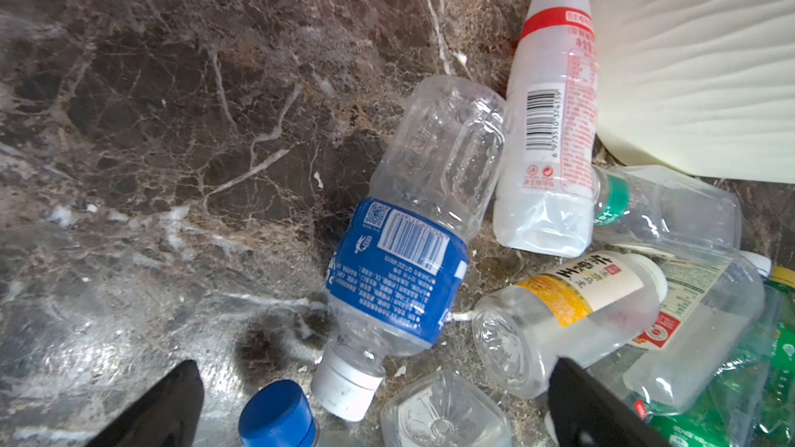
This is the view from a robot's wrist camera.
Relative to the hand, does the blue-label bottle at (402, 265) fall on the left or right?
right

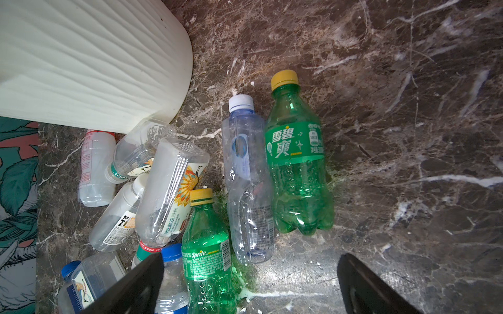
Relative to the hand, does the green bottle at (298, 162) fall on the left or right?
right

